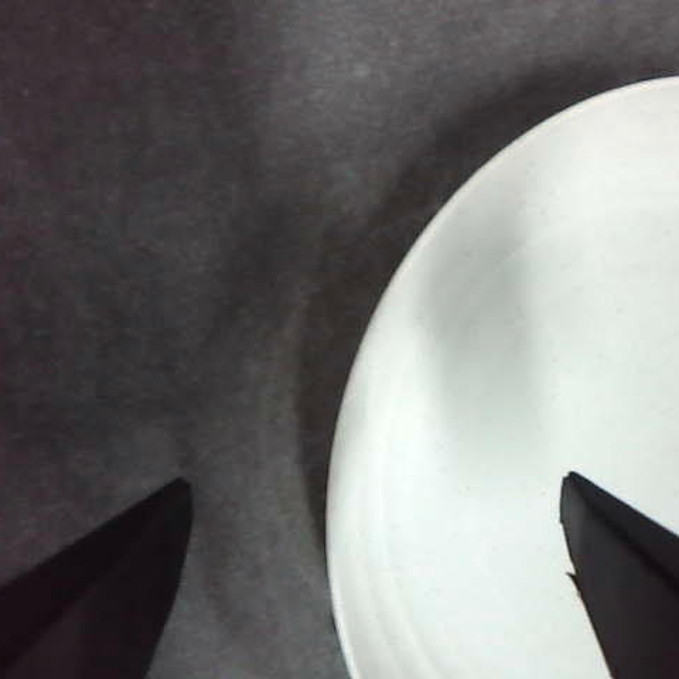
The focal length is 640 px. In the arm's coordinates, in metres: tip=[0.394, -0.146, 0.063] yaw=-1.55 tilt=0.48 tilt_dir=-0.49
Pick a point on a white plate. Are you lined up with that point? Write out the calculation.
White plate: pixel (601, 314)
Where the gripper would land: (363, 480)
Offset right in the image ≈ 0.069 m
Offset up in the image ≈ 0.040 m
Image right, in the arm's axes = (cos(yaw), sin(yaw)) = (cos(-1.55), sin(-1.55)) = (0.021, -1.000)
Image up, in the arm's axes = (-sin(yaw), cos(yaw)) = (1.000, 0.021)
Move = offset right × image right + offset up × image up = 0.069 × (0.021, -1.000) + 0.040 × (1.000, 0.021) = (0.041, -0.068) m
Goal = tip + move = (0.394, -0.146) + (0.041, -0.068) = (0.435, -0.214) m
Length of the move = √(0.041² + (-0.068)²) = 0.079 m
Lined up (within 0.02 m)? 0.079 ≥ 0.02, so no
